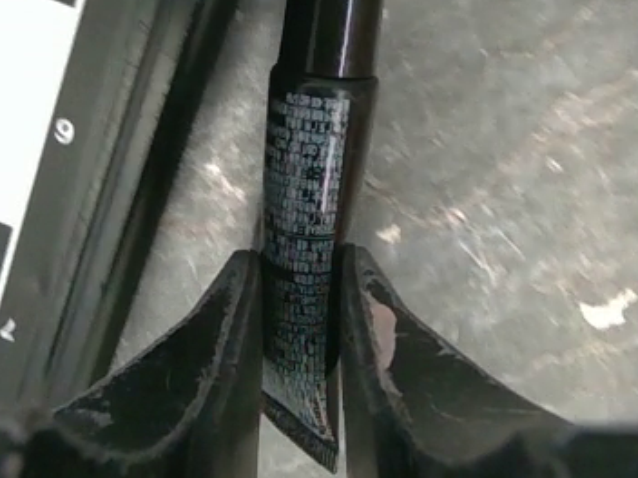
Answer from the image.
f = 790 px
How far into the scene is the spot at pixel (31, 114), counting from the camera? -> About 112 millimeters.
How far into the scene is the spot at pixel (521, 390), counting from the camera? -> About 167 millimeters.
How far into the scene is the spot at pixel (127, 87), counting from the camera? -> About 110 millimeters.
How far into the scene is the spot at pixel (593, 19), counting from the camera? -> About 137 millimeters.
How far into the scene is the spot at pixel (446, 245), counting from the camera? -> About 156 millimeters.
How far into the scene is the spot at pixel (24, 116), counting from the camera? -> About 112 millimeters.
